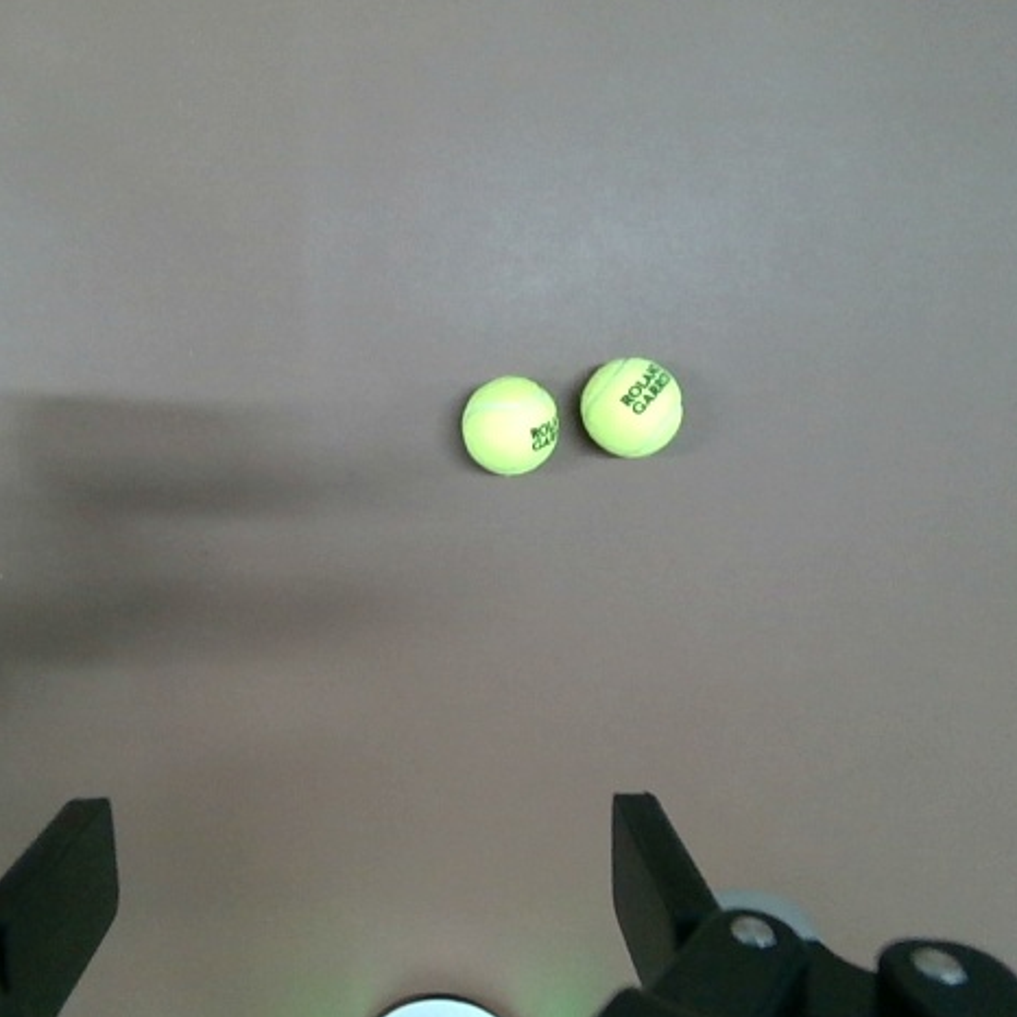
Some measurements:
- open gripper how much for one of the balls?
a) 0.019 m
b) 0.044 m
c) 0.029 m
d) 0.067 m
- d)
